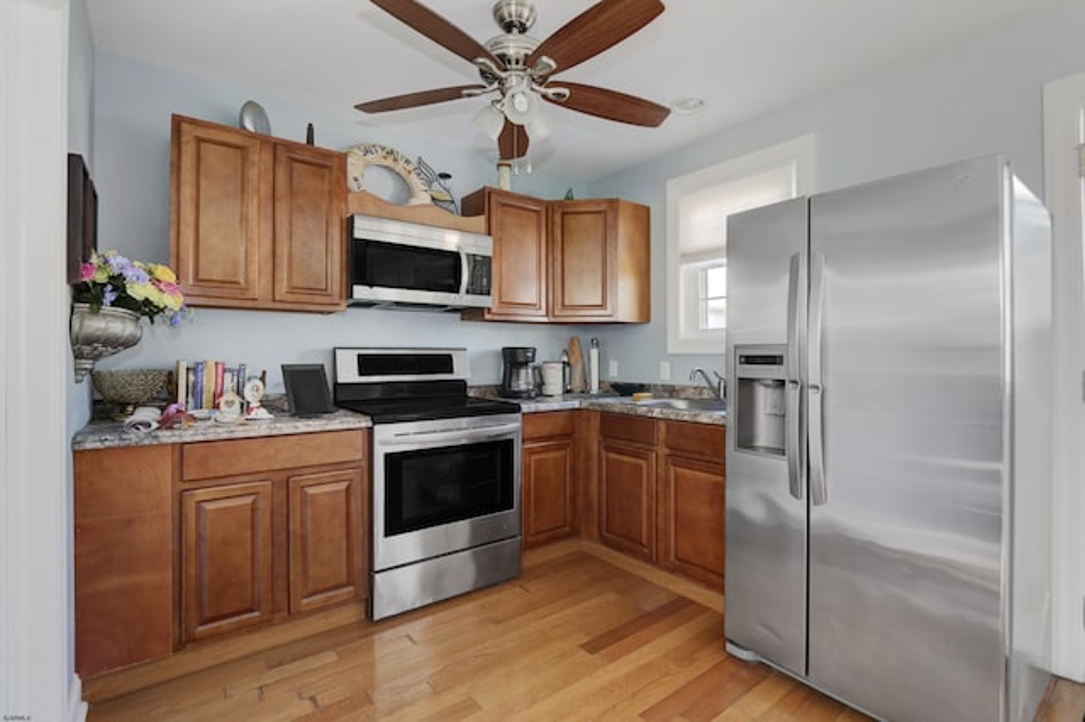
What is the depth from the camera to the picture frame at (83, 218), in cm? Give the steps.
Edges: (76, 153), (76, 283)
Actual size parallel to the image plane: about 38.0 cm
Size in the image = 283 - 153 = 130 px
Focal length: about 530 px
Depth = focal length * actual size / size in the image = 530 * 38.0 / 130 = 154.9 cm
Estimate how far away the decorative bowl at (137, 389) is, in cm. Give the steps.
Edges: (93, 393), (173, 390)
Actual size parallel to the image plane: about 34.0 cm
Size in the image = sqrt((173 - 93)^2 + (393 - 390)^2) = 80 px
Depth = focal length * actual size / size in the image = 530 * 34.0 / 80 = 225.2 cm
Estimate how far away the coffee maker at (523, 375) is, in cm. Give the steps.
Edges: (520, 346), (520, 398)
Actual size parallel to the image plane: about 34.5 cm
Size in the image = 398 - 346 = 52 px
Depth = focal length * actual size / size in the image = 530 * 34.5 / 52 = 351.6 cm
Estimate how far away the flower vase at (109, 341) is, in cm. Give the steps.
Edges: (79, 303), (79, 383)
Actual size parallel to the image plane: about 27.5 cm
Size in the image = 383 - 303 = 80 px
Depth = focal length * actual size / size in the image = 530 * 27.5 / 80 = 182.2 cm
